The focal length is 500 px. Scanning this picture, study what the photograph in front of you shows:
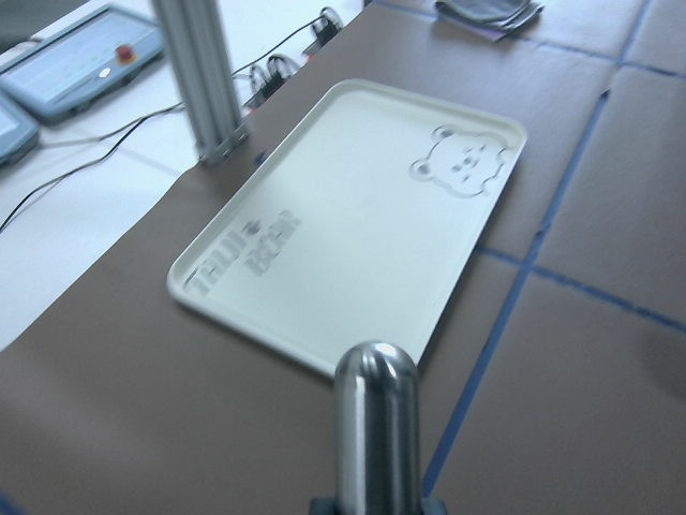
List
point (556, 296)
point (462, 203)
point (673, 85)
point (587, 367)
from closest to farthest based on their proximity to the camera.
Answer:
point (587, 367), point (556, 296), point (462, 203), point (673, 85)

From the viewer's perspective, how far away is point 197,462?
38.7 cm

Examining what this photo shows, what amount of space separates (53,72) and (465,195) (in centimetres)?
82.2

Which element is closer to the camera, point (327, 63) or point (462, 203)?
point (462, 203)

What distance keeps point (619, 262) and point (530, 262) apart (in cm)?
8.4

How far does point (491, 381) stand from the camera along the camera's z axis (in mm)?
417

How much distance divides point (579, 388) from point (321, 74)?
516mm

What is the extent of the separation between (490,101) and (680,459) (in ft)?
1.450

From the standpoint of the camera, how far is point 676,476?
366 mm

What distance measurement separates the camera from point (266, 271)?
0.488 metres

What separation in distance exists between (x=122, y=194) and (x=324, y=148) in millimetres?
332

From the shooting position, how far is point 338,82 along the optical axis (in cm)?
67.6

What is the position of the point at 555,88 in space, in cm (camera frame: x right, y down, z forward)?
(27.3, -22.1, 64.0)

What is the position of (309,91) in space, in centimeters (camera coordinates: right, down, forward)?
(-4.6, -22.7, 67.1)

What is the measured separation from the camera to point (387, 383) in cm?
12.7

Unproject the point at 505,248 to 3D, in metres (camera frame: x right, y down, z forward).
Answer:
(0.160, -0.012, 0.495)

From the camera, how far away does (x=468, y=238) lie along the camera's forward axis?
0.501 meters

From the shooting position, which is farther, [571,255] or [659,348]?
[571,255]

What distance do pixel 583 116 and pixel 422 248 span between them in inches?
11.43

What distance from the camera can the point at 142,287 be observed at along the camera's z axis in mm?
489

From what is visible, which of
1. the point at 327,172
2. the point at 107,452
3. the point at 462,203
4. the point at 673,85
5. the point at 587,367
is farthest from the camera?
the point at 673,85

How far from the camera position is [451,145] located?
0.585m

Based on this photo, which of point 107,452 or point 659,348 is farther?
point 659,348
